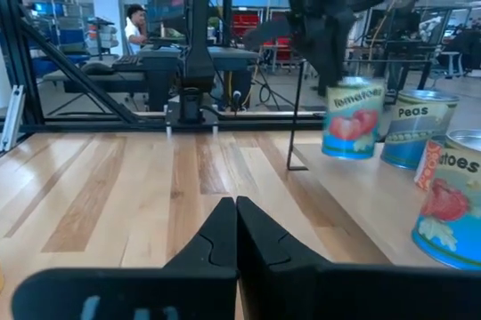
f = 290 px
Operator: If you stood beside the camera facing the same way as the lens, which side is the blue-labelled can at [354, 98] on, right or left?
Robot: right
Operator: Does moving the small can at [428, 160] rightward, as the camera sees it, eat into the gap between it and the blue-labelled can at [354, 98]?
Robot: no
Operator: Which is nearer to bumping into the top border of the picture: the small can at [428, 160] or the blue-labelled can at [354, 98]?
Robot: the blue-labelled can
